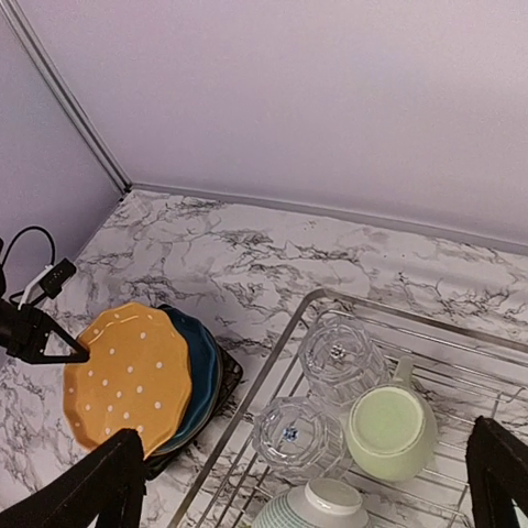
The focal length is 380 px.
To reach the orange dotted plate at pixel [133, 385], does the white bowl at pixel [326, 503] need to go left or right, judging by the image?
Left
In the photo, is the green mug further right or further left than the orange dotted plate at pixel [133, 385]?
Right
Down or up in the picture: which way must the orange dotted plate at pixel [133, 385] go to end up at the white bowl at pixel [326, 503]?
Down
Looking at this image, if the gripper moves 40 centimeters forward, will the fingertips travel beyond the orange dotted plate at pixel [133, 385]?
Yes
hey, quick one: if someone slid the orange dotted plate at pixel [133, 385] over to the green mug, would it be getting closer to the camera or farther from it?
Closer
